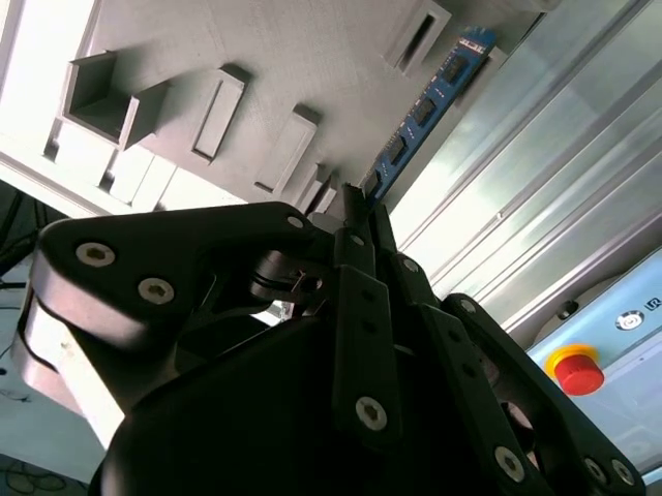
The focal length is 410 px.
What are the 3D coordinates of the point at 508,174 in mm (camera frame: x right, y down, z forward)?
(116, -46, 266)

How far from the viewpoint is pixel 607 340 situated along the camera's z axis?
11.13 inches

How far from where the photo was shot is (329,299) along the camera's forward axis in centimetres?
9.7

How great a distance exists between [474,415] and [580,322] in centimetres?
25.2

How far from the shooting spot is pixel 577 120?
9.69 inches

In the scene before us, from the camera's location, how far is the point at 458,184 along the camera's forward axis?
272 mm

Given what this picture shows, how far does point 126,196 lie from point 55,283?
24.6cm

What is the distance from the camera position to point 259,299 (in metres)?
0.113

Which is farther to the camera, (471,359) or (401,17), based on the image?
(401,17)

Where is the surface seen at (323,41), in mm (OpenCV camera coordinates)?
(-4, -112, 226)

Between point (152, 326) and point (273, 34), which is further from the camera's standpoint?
point (273, 34)

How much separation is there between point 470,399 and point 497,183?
22.1 centimetres

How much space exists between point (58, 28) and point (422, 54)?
8.21 inches

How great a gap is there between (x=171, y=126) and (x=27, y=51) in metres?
0.093

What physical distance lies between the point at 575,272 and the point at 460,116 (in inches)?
6.12

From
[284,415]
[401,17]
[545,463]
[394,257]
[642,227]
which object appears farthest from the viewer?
[642,227]

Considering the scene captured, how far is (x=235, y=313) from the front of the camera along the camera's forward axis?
10.4 cm

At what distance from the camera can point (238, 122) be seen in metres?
0.252

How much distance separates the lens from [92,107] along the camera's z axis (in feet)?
0.766

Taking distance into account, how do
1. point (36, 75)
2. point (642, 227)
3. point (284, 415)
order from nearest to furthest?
point (284, 415) → point (36, 75) → point (642, 227)

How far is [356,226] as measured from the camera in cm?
13.9

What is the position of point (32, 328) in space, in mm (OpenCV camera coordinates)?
(-58, 16, 80)

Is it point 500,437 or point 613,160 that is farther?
point 613,160
